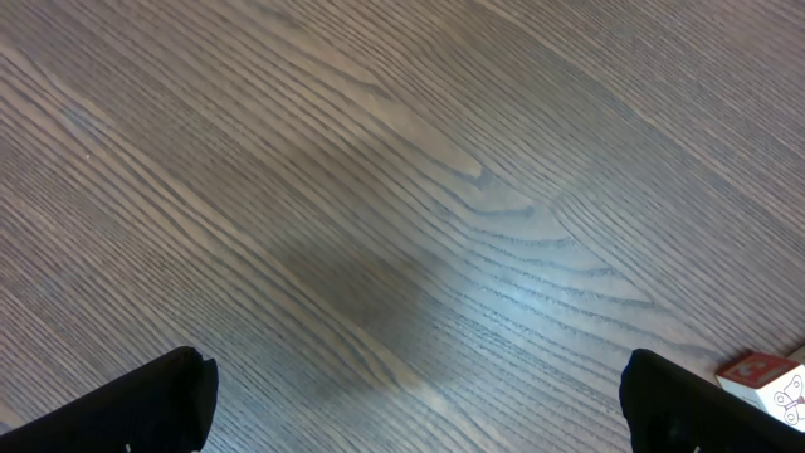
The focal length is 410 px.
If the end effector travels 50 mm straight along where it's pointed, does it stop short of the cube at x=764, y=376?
Yep

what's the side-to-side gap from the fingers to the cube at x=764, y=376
Right by 200 mm

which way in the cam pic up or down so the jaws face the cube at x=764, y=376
Down

